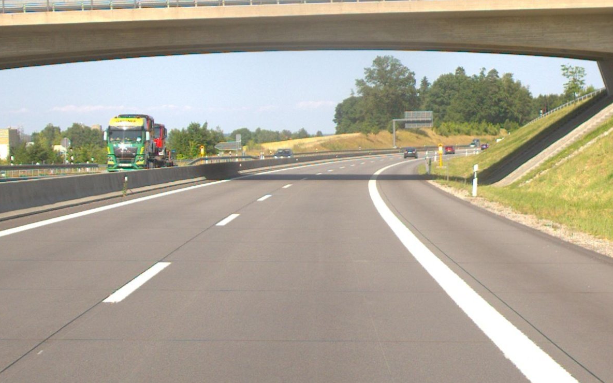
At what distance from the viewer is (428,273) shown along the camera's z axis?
21648mm

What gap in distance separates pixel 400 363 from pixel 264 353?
116 centimetres

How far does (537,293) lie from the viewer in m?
18.6

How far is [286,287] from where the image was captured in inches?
756

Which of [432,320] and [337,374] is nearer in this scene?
[337,374]

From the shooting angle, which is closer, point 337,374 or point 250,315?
point 337,374

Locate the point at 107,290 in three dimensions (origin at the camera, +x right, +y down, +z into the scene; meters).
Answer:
(-2.08, 1.03, 18.62)

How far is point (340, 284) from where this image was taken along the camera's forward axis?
19.7 m

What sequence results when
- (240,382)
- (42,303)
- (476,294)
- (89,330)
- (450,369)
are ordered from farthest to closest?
(476,294)
(42,303)
(89,330)
(450,369)
(240,382)

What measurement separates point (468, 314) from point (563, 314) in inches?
34.4

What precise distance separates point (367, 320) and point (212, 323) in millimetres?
1379

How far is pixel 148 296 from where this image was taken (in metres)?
18.0

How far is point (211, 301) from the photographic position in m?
17.4

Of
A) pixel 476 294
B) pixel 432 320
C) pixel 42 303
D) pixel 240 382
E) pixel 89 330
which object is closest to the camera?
pixel 240 382

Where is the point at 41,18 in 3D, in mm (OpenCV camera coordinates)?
(-11635, -7562, 77903)

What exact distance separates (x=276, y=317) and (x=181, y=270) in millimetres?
6037

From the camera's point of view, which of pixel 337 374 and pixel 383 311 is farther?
pixel 383 311

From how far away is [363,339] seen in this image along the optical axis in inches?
557

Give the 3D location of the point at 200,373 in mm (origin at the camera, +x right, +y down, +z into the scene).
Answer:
(-711, 1212, 11927)

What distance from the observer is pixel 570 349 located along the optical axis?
13.6 metres

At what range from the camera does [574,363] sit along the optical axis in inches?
498

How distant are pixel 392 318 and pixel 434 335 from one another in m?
1.41

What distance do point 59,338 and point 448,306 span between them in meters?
4.61
